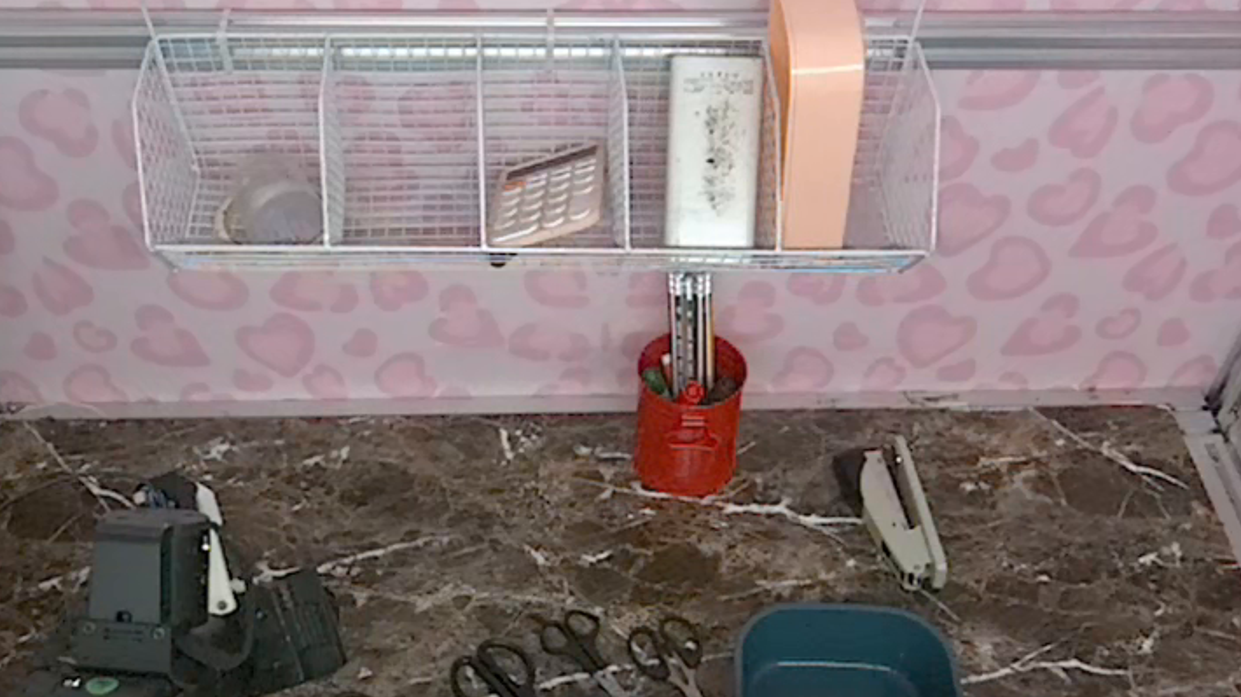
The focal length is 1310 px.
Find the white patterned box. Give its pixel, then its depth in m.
(714, 103), 0.940 m
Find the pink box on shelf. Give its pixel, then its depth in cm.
(817, 11), 84.3 cm
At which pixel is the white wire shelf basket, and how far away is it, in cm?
(658, 123), 95.7 cm
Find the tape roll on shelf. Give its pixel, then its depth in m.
(271, 208), 0.944 m
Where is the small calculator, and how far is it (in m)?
(561, 196), 0.952 m
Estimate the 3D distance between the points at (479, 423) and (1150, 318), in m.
0.629
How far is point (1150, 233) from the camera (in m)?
1.135
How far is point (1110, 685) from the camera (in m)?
1.038
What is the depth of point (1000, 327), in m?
1.209
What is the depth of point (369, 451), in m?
1.211
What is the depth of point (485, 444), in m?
1.212
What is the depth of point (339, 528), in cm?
115.4
